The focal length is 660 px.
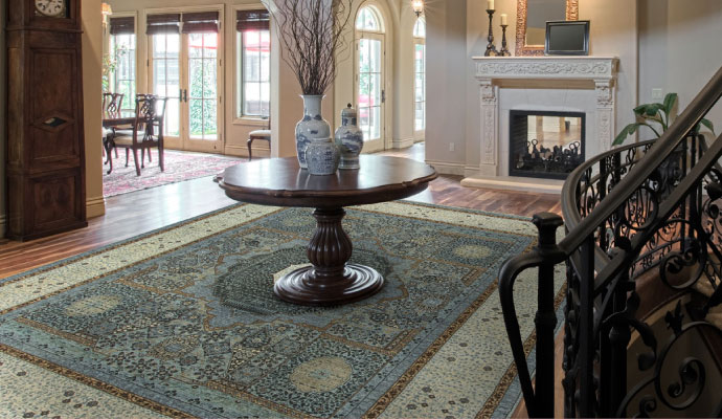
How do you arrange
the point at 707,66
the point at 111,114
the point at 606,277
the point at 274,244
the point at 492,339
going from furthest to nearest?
the point at 111,114 → the point at 707,66 → the point at 274,244 → the point at 492,339 → the point at 606,277

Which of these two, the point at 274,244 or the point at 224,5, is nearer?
the point at 274,244

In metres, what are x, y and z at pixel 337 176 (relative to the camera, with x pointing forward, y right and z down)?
(3.97, -0.14, -0.20)

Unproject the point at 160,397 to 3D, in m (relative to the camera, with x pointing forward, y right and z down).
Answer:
(2.74, -0.83, 0.78)

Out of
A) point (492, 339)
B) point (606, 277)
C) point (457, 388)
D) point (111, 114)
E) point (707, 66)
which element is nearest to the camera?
point (606, 277)

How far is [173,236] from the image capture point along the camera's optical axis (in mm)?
5395

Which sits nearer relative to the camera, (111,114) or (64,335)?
(64,335)

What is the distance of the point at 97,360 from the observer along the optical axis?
3.07 m

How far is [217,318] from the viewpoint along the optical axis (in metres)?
3.61

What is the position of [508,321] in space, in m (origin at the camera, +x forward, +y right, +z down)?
(1.38, 0.31, 0.23)

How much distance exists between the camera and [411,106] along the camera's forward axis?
11.8 meters

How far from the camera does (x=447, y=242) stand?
5211 millimetres

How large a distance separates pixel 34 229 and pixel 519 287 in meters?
3.86

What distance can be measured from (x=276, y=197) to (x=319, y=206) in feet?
0.80

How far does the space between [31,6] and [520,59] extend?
4.98 m

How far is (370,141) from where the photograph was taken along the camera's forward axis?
1087 centimetres

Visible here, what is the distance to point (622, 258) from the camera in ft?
4.56

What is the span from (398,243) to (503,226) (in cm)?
113

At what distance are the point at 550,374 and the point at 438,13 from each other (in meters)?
7.73

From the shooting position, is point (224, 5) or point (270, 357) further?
point (224, 5)

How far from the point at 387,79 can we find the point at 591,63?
15.2 ft

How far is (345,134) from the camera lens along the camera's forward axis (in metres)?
4.16

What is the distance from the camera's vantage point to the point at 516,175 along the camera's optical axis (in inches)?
313
